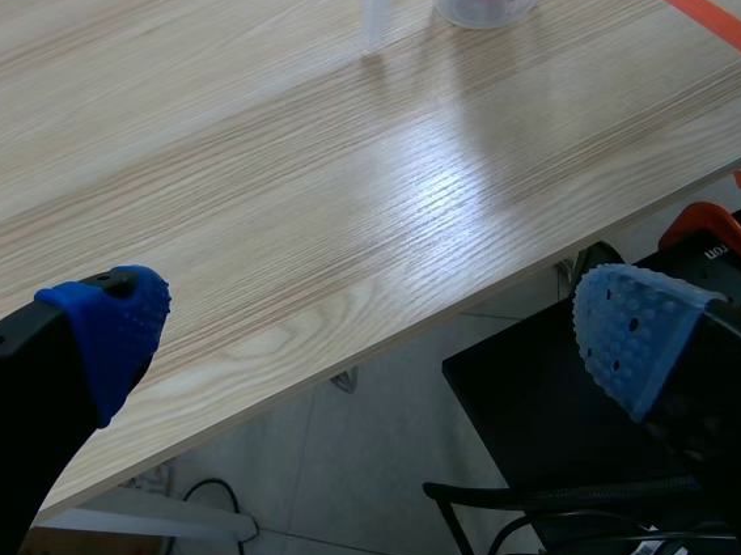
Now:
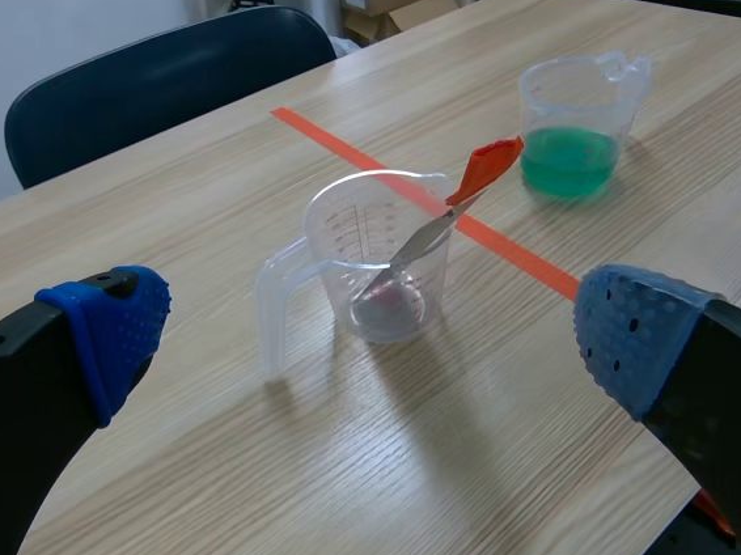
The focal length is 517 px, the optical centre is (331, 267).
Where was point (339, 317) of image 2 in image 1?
out of view
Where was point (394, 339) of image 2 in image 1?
[485, 26]
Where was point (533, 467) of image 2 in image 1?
[591, 131]
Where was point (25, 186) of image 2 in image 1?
out of view
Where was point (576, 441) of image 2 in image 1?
[638, 117]
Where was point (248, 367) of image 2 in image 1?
[348, 43]
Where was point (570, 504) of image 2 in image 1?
[616, 158]
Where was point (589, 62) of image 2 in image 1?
out of view
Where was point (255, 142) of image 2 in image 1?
out of view
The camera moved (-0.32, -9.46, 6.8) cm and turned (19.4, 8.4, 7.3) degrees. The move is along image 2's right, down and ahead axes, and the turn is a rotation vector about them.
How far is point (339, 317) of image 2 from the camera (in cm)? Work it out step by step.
In image 1: out of view, so can't triangulate
Depth ~ 34.0 cm
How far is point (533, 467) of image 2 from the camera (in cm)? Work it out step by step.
In image 1: (591, 131)
Lens distortion: small
With the camera's turn undone = (591, 131) rotated by (-19.4, -8.4, -7.3) degrees = (487, 287)
Disparity in y = 287 - 467 = -180 px
Pixels from centre = 287 - 267 = 20 px
Depth = (focal length * move down - pixels from centre * move ahead) / disparity = (517 * (-9.46) - 20 * 6.8) / (-180) = (-4890.82 - 136) / (-180) = -5026.82 / (-180) = 27.9 cm
